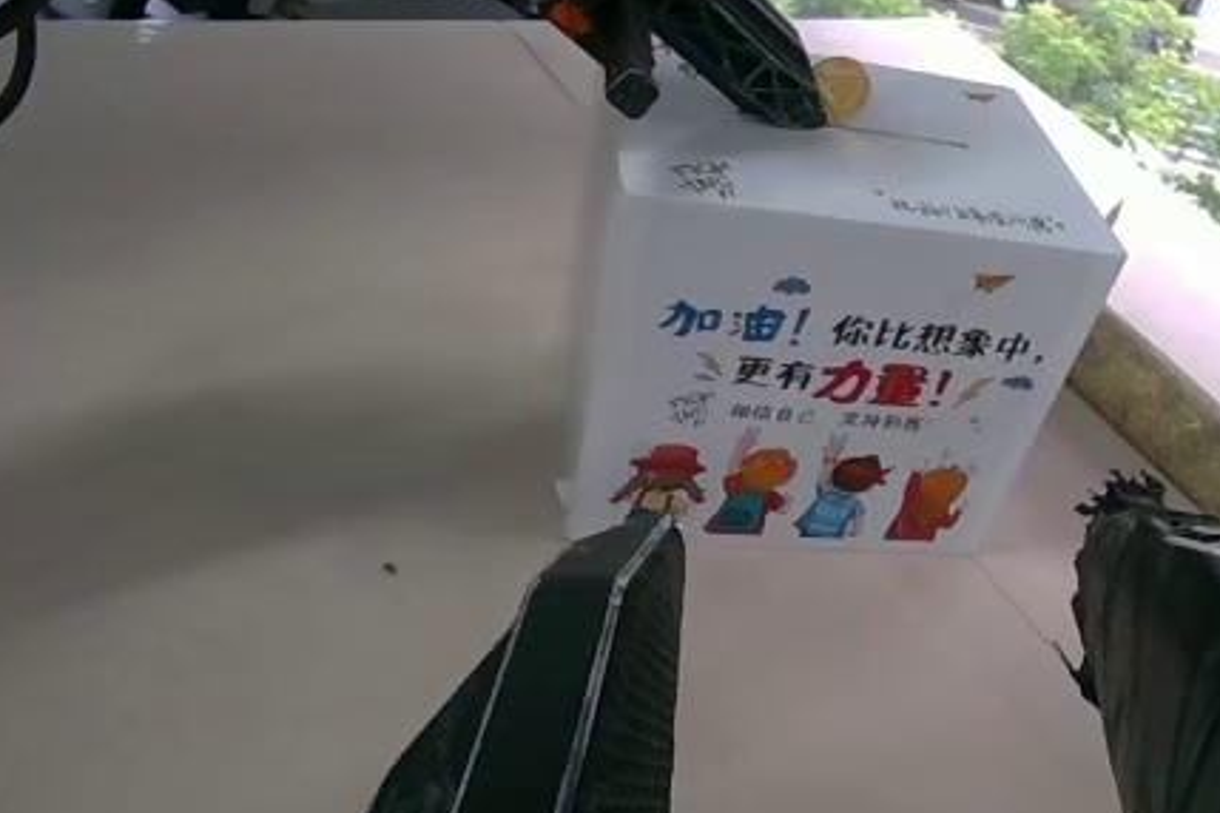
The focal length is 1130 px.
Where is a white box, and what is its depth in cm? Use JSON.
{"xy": [840, 319], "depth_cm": 37.9}
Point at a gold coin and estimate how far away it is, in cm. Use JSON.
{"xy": [840, 78], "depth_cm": 40.4}
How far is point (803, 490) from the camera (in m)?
0.422
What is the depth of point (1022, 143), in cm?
41.7
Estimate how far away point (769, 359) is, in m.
0.385
